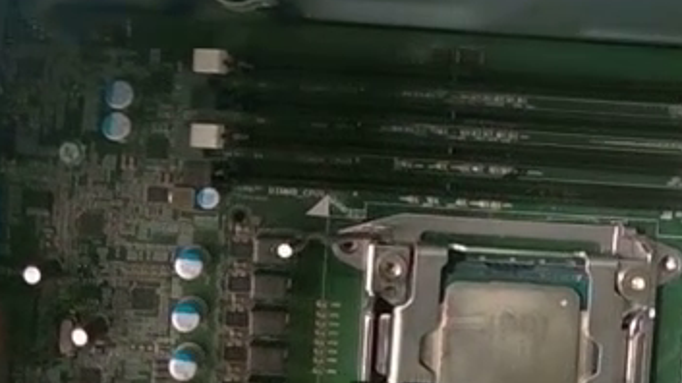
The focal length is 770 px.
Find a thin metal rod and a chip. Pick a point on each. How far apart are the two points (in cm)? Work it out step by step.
Thin metal rod: pixel (497, 221), depth ≈ 22.2 cm
Chip: pixel (509, 358), depth ≈ 21.6 cm
Difference across the image ≈ 3.8 cm
Depth difference = 22.2 - 21.6 = 0.6 cm
Distance = √(difference across the image² + depth difference²) = √(3.8² + 0.6²) = 3.8 cm
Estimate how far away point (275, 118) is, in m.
0.221
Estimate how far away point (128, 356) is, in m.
0.223
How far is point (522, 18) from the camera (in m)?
0.197
